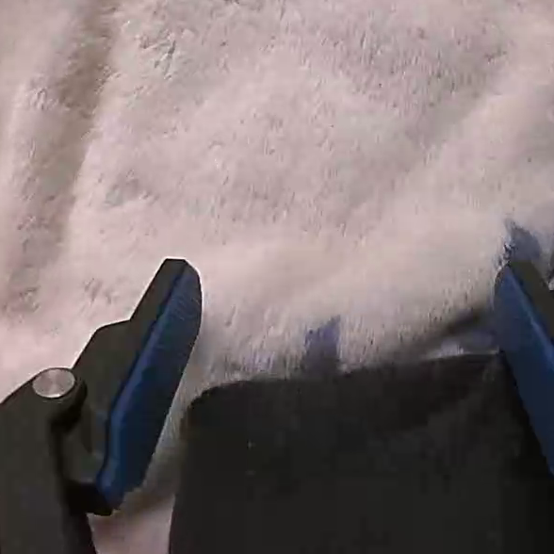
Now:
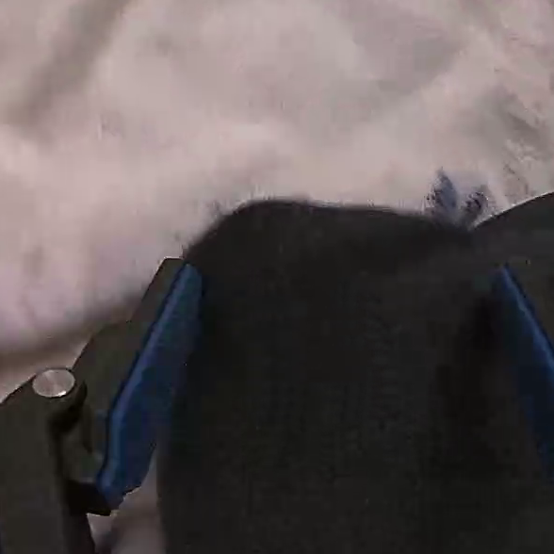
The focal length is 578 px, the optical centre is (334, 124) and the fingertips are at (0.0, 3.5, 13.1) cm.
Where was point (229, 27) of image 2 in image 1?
[202, 129]
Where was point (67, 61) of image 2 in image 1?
[36, 229]
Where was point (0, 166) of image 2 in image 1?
[0, 362]
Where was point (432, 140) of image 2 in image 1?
[492, 182]
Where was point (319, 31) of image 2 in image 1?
[313, 93]
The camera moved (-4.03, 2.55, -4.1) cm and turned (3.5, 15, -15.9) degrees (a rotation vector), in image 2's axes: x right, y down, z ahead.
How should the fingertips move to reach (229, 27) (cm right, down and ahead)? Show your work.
Match in image 1: (202, 129)
Lens distortion: small
Without the rotation = (202, 129) rotated by (-3.5, -15, 15.9) degrees = (29, 104)
Parallax in x = 29 − 229 = -200 px
Pixels from centre = 29 − 334 = -305 px
Depth = (focal length × move right − pixels from centre × move ahead) / parallax = (578 × (-4.03) − (-305) × (-4.1)) / (-200) = (-2329.34 − 1250.5) / (-200) = -3579.84 / (-200) = 17.9 cm
Right of the camera = (x − centre x) × depth / focal length = (229 − 334) × 17.9 / 578 = -3.3 cm
Down from the camera = (y − centre y) × depth / focal length = (27 − 124) × 17.9 / 578 = -3.0 cm
Offset = (right, down, depth) − fingertips = (-3.3, -3.0, 17.9) − (0.0, 3.5, 13.1) = (-3.3, -6.5, 4.8) cm
Between the fingers? no
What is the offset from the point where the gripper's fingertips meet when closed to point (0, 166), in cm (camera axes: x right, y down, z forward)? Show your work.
Match in image 1: (0, 362)
Lens distortion: too large to triangulate
Depth by eye ≈ 12.9 cm
Right of the camera ≈ -8.5 cm
Down from the camera ≈ 1.1 cm
Offset = (right, down, depth) − fingertips = (-8.5, 1.1, 12.9) − (0.0, 3.5, 13.1) = (-8.5, -2.4, -0.2) cm
Between the fingers? no
